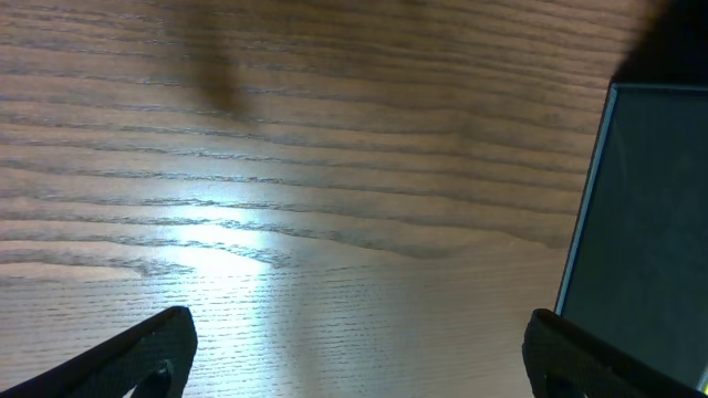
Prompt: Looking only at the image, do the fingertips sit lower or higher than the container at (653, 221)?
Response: lower

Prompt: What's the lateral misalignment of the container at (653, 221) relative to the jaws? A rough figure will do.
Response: 145 millimeters right

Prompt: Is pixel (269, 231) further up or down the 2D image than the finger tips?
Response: up

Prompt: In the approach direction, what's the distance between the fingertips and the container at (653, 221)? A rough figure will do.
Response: 81 millimeters

